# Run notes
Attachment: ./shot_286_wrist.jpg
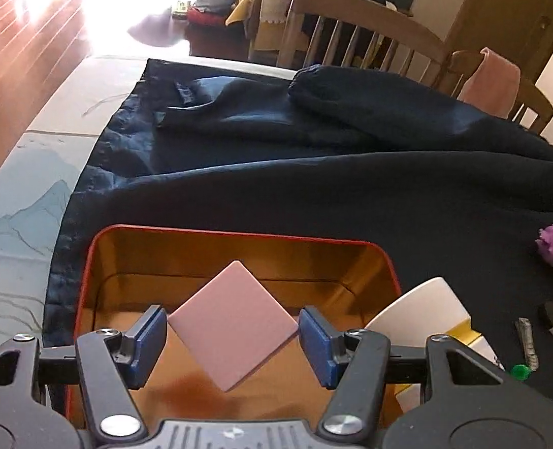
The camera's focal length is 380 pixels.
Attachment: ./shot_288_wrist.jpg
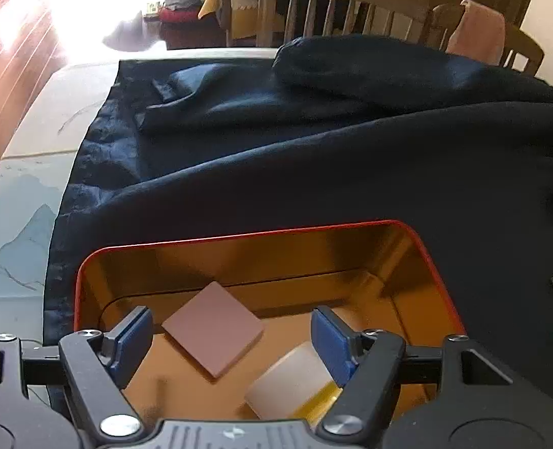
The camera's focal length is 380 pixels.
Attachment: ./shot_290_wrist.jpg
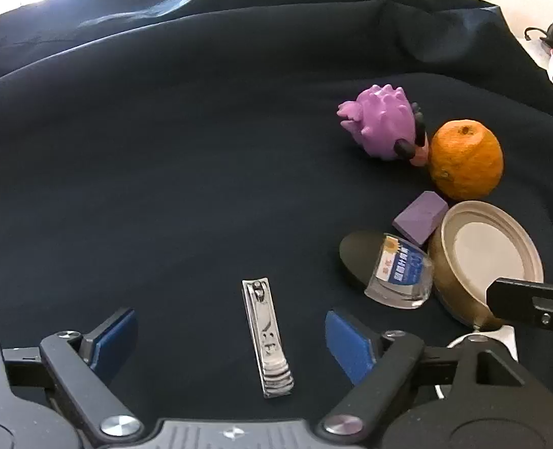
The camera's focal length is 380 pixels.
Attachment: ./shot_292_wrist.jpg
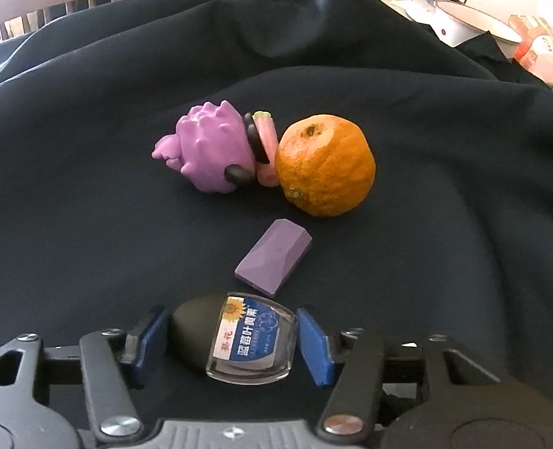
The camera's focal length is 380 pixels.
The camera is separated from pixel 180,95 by 25cm.
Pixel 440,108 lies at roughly 25cm from the camera.
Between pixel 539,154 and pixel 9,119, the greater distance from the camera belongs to pixel 539,154.
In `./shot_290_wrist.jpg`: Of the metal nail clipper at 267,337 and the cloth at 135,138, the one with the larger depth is the cloth.
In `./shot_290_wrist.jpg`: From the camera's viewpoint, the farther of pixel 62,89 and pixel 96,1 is pixel 96,1.
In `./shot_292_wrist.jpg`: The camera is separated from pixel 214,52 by 26cm.
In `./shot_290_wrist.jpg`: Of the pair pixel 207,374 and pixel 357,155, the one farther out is pixel 357,155.
